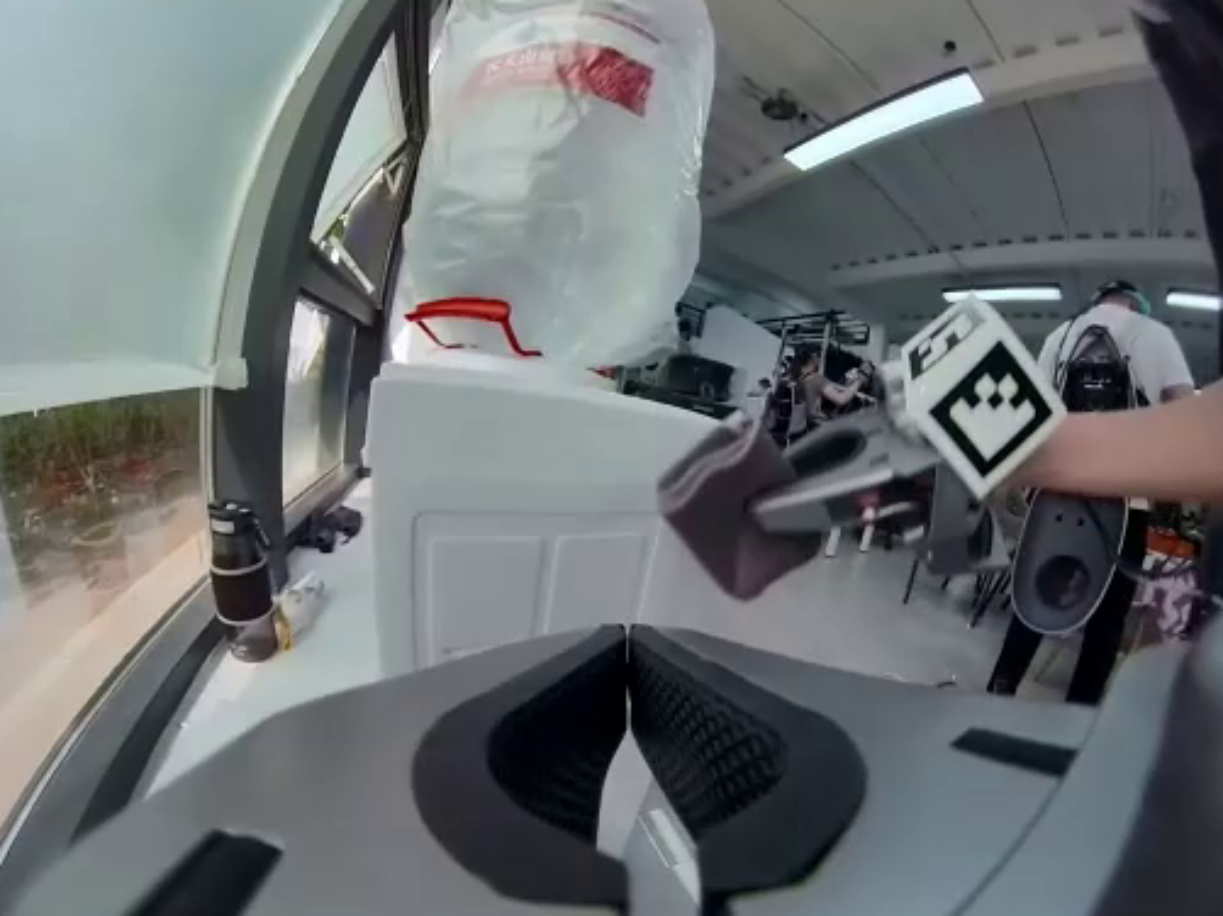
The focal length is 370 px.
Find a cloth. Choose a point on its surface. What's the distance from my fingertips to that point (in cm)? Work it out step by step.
Where the fingertips would meet: pixel (646, 612), depth ≈ 11.0 cm
Cloth: pixel (719, 512), depth ≈ 21.3 cm
Ahead = object depth - fingertip depth = 21.3 - 11.0 = 10.3 cm
Right of the fingertips ≈ 5.1 cm
Down from the fingertips ≈ -1.2 cm
Total distance = √(ahead² + right² + down²) = √(10.3² + 5.1² + (-1.2)²) = 11.6 cm
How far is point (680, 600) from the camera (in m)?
0.311
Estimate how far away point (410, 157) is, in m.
1.209
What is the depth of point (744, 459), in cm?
20.2
